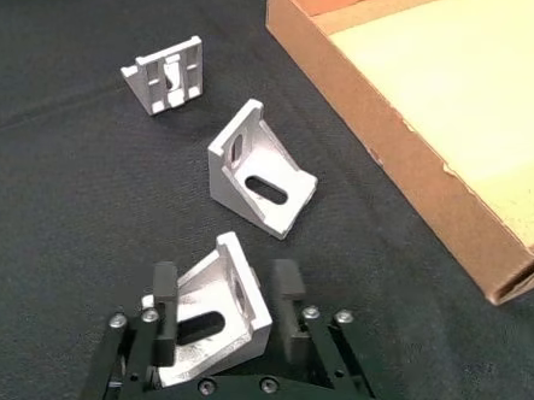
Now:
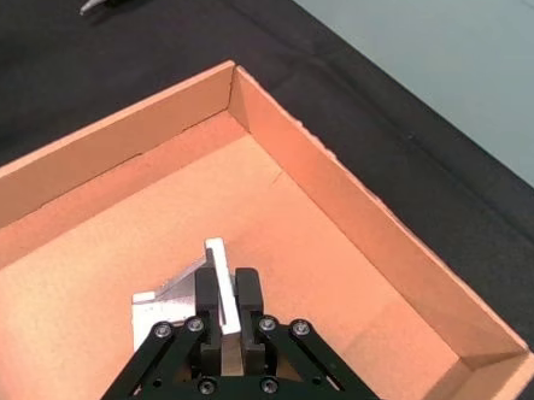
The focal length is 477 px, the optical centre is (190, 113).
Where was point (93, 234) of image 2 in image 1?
[402, 22]
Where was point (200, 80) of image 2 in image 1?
out of view
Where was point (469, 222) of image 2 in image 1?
out of view
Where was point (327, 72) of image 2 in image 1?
out of view
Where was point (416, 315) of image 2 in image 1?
out of view
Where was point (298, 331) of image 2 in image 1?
on the gripper
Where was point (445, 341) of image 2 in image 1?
out of view
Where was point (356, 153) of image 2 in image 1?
out of view
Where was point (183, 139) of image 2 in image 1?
out of view
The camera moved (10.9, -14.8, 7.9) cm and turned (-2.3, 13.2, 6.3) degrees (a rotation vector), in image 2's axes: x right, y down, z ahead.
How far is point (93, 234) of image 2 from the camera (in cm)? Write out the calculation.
Same point in image 1: (402, 22)
Lens distortion: small
Corrected for the turn = (402, 22) rotated by (2.3, -13.2, -6.3) degrees = (271, -7)
Shift in y = -7 - 234 = -241 px
Pixels from centre = -7 - 113 = -120 px
Depth = (focal length * move down - pixels from centre * move ahead) / shift = (477 * (-14.8) - (-120) * 7.9) / (-241) = (-7059.6 - (-948)) / (-241) = -6111.6 / (-241) = 25.4 cm
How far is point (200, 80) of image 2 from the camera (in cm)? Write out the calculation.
Same point in image 1: out of view, so can't triangulate
Estimated depth ≈ 27.5 cm
